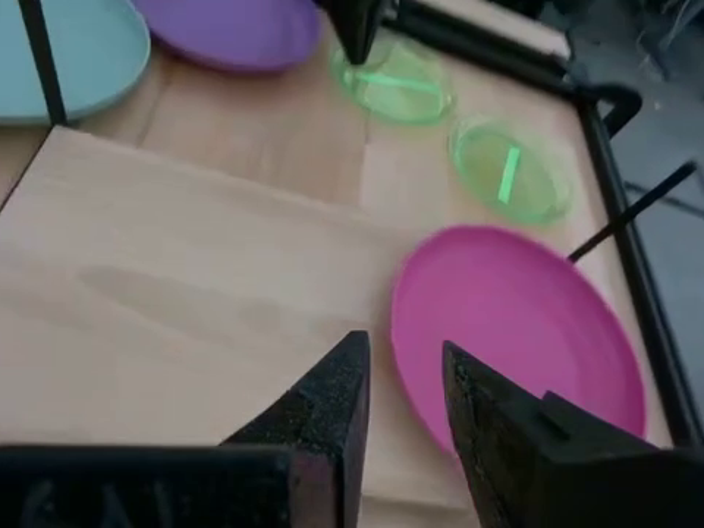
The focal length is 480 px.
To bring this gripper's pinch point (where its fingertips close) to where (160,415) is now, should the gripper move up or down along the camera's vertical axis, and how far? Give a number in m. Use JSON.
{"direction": "down", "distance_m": 0.058}

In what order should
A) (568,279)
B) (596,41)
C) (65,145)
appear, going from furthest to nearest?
(596,41) → (568,279) → (65,145)

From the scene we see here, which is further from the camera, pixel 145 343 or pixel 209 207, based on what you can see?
pixel 209 207

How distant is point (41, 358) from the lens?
9.31 inches

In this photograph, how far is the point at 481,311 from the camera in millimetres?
336

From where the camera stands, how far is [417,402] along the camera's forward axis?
0.267m

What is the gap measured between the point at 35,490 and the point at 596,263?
532 millimetres

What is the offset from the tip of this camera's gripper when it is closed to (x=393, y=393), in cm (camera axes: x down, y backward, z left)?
(6.0, -18.1, -1.5)

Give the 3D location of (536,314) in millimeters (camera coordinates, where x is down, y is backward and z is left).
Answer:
(37, -348, -135)

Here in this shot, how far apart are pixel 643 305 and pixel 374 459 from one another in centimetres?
34.4

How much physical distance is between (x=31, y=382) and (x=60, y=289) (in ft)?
0.168

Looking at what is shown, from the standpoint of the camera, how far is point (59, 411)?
227mm

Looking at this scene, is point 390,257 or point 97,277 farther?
point 390,257

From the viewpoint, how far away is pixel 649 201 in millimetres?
323

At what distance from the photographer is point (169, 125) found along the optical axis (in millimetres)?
396

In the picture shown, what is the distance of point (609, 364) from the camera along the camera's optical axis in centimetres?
33.9

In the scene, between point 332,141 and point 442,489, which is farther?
point 332,141

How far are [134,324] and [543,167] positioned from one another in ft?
1.529

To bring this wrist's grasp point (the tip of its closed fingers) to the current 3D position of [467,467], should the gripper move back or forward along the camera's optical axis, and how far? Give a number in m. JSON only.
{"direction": "back", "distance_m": 0.021}

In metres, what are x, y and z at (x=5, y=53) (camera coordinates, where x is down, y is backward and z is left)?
(-0.163, -0.367, 0.268)

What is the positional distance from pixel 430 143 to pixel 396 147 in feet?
0.144

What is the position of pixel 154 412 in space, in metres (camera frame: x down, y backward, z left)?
(0.075, -0.241, 0.100)

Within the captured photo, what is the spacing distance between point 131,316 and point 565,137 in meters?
0.547

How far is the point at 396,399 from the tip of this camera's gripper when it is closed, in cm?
19.0

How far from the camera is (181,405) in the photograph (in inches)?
9.73

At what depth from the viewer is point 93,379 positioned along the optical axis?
9.44 inches

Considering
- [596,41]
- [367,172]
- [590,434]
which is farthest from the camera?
[596,41]
